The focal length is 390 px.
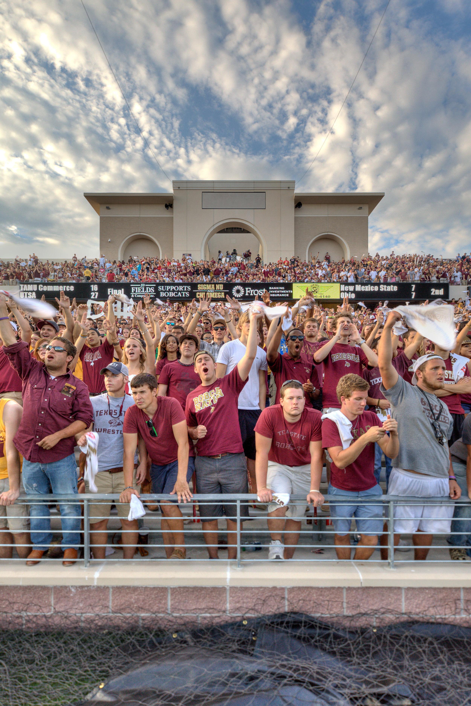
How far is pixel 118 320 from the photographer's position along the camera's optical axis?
36.0 ft

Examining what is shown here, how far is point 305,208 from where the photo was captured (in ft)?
102

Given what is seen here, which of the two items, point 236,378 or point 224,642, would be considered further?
point 236,378

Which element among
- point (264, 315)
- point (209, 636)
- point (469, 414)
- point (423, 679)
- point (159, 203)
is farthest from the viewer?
point (159, 203)

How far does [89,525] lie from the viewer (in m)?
3.29

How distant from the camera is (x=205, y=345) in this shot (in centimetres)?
564

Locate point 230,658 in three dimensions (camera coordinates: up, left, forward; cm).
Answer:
(-201, 3, 254)

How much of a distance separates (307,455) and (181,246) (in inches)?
1148

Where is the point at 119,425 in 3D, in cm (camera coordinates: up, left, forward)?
(-69, 111, 372)

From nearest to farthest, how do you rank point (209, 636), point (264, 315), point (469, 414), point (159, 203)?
point (209, 636) < point (469, 414) < point (264, 315) < point (159, 203)

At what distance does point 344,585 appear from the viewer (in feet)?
9.80

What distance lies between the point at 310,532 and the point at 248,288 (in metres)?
17.8

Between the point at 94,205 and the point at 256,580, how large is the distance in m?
33.9

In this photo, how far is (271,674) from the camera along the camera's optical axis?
7.82ft

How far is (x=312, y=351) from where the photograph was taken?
532 centimetres

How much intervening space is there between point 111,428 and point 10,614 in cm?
159

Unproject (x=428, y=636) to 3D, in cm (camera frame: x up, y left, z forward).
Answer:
(-199, -135, 271)

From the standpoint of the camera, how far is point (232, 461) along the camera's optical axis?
11.5 feet

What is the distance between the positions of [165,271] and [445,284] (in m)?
16.5

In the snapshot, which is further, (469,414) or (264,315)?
(264,315)

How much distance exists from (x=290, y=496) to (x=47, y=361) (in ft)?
7.75

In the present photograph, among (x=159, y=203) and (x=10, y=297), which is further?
(x=159, y=203)

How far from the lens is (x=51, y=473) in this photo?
11.0 ft
